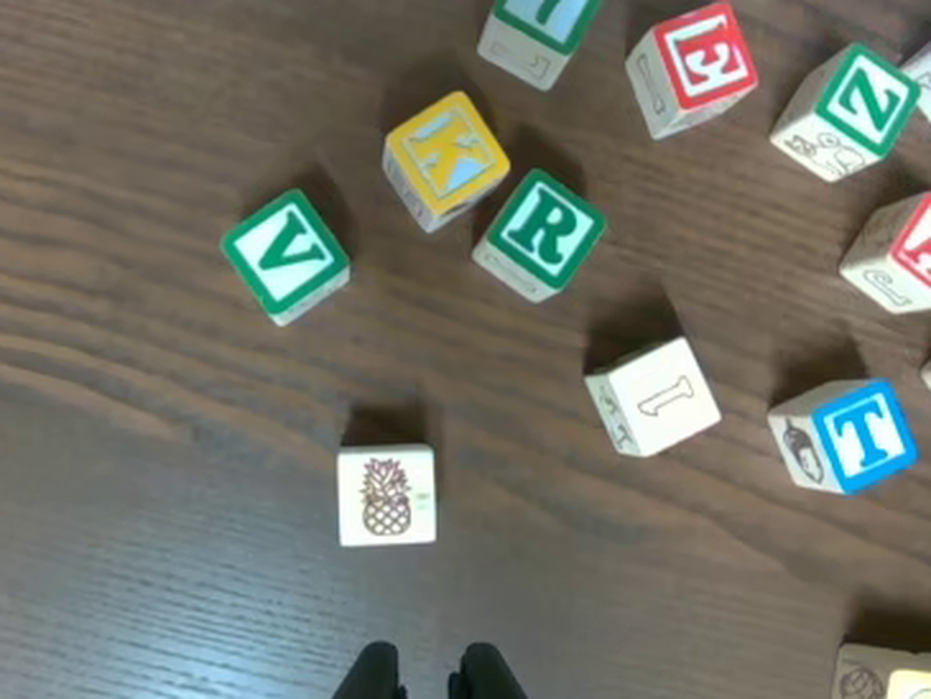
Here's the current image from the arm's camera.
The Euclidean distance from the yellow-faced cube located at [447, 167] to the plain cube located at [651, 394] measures 10 cm.
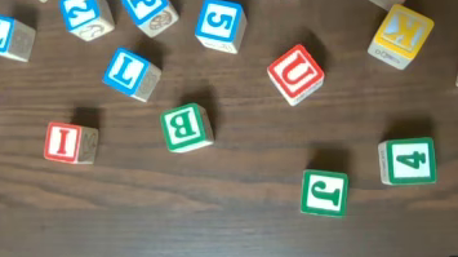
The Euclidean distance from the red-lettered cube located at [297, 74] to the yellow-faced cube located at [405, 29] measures 8 cm.
